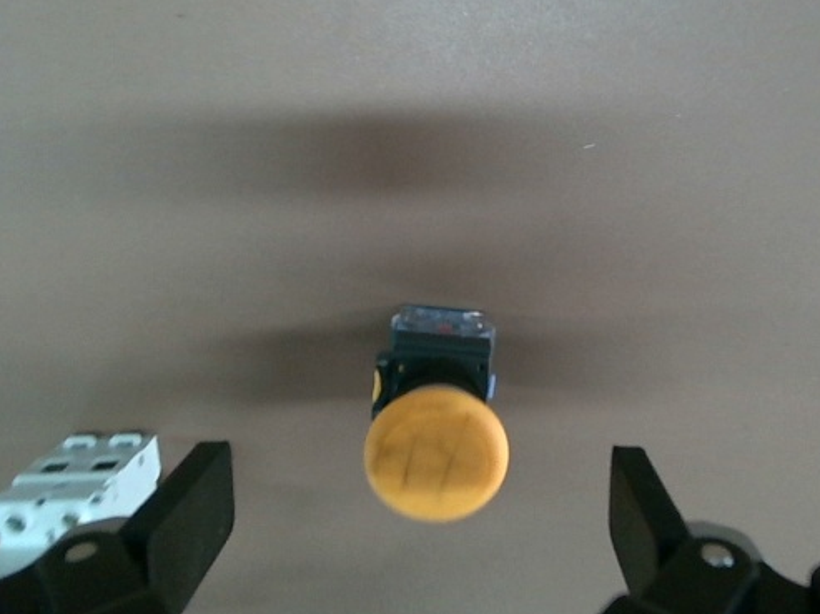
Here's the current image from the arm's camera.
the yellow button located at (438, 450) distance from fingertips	0.5 centimetres
